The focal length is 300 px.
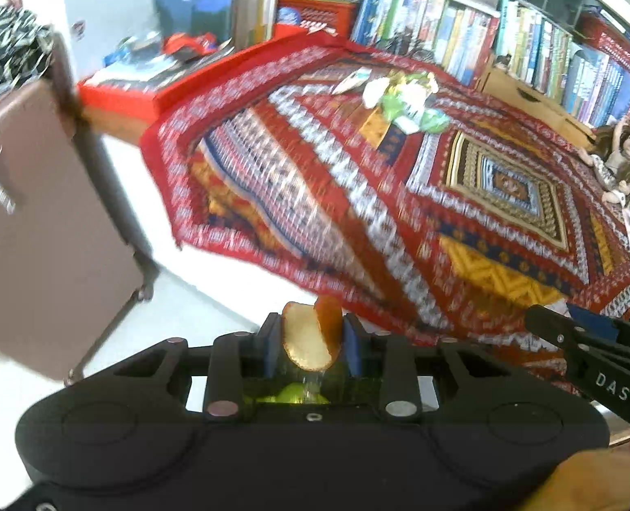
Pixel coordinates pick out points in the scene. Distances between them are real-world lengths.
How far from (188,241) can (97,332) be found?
57.9cm

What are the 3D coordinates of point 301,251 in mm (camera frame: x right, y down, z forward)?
(-19, -5, 424)

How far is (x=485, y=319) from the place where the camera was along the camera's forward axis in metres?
0.35

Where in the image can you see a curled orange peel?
(310, 337)

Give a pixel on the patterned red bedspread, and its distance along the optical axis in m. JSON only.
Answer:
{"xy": [397, 202], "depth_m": 0.347}

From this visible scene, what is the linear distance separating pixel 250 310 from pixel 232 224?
0.39 metres

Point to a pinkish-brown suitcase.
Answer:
(43, 235)

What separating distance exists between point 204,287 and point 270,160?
23.74 inches

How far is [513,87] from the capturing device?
0.57 meters

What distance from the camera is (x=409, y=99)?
16.04 inches

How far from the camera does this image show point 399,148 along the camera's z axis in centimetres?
41.2

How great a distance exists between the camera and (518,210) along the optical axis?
14.71 inches

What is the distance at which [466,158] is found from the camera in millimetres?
423

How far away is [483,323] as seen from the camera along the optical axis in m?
0.35

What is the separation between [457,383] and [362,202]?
11.41 inches

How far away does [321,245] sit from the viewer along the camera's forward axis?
399 mm

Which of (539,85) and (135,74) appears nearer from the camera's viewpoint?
(135,74)

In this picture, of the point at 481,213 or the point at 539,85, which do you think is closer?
the point at 481,213

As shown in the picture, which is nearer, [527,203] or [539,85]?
[527,203]

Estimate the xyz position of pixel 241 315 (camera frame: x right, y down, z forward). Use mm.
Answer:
(-215, 177, 868)
